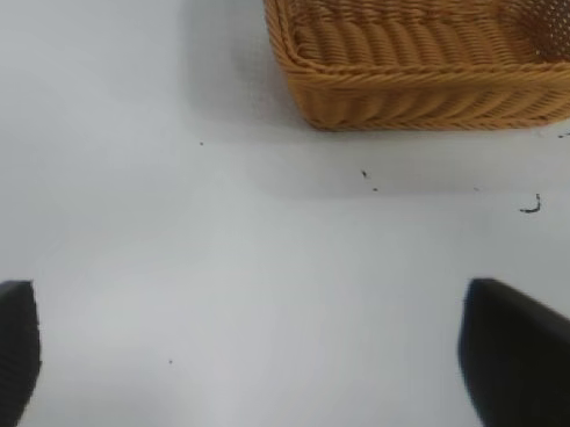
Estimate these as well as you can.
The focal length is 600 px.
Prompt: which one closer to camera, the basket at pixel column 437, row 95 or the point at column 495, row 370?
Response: The point at column 495, row 370.

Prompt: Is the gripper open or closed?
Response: Open, with its fingers apart.

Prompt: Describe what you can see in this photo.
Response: A woven container sits at the top right, partly out of view, on a pale surface with a few small dark marks. Two dark, blurry gripper fingers show at the lower left and lower right edges. The middle of the surface is clear.

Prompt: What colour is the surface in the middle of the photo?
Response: It is white with a slightly grey tint.

